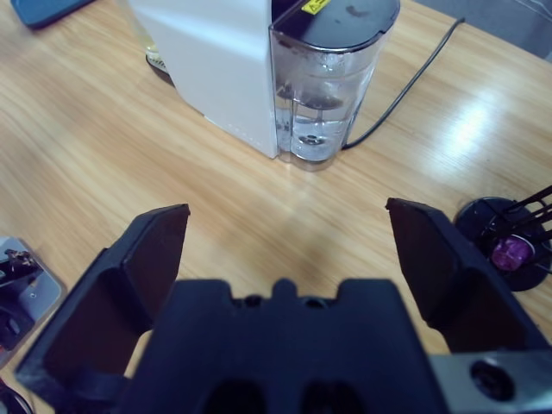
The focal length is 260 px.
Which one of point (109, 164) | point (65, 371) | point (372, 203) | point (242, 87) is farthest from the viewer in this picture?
point (109, 164)

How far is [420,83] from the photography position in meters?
0.386

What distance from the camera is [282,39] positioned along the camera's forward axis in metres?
0.185

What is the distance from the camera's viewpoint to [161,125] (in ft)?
1.196

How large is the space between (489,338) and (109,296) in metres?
0.103

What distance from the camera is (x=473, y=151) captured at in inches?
13.50

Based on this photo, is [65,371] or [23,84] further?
[23,84]

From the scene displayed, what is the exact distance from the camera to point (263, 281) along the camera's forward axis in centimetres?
28.6

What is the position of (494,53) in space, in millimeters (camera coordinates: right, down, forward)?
(348, -273, 409)

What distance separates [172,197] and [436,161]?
34.6 centimetres

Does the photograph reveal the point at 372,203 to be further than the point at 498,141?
No

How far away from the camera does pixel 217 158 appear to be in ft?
1.130

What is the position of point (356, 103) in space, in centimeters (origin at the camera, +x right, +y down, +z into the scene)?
(7.2, -11.4, 25.0)

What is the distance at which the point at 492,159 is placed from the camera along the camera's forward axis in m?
0.338

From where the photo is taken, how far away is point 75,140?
14.03 inches

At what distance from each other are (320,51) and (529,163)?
1.127 ft

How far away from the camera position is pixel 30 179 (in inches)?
13.17

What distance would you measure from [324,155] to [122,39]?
1.375 feet

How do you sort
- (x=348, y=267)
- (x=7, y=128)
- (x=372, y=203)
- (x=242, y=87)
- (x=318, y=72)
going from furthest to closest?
(x=7, y=128) → (x=372, y=203) → (x=348, y=267) → (x=242, y=87) → (x=318, y=72)

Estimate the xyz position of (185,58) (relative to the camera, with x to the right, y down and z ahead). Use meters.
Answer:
(-0.107, -0.176, 0.279)

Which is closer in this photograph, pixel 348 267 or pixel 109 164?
pixel 348 267

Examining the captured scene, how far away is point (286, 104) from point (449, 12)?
2.135m

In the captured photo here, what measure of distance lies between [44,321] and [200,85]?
12.36 inches
